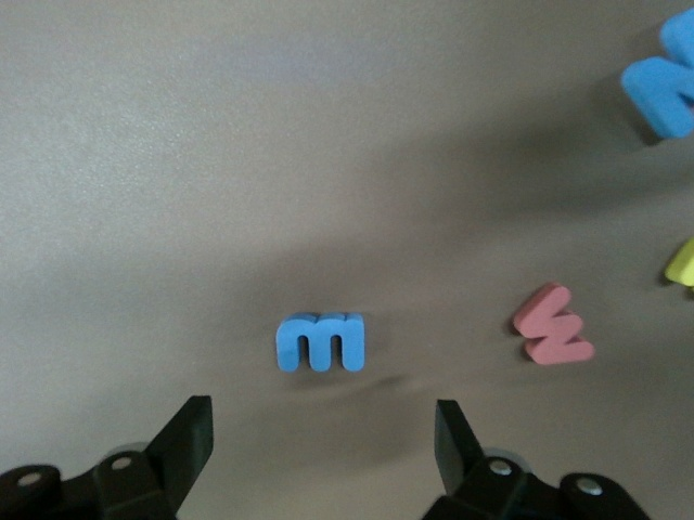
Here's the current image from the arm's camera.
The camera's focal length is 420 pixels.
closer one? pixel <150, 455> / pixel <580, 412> pixel <150, 455>
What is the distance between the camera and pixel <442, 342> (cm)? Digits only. 18.3
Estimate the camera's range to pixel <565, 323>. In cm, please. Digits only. 17.3
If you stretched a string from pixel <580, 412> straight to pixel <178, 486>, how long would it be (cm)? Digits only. 17.2
